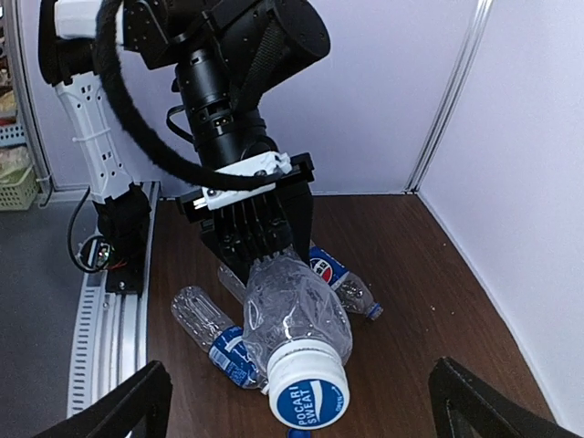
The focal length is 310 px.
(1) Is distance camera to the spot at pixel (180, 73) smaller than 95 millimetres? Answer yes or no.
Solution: no
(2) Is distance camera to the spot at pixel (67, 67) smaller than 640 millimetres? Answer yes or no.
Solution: yes
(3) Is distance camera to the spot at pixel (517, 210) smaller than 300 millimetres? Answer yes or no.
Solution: no
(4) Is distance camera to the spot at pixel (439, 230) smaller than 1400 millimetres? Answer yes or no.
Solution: yes
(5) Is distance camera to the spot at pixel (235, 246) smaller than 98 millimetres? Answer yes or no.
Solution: no
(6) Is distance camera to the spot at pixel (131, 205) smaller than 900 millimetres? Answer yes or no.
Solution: yes
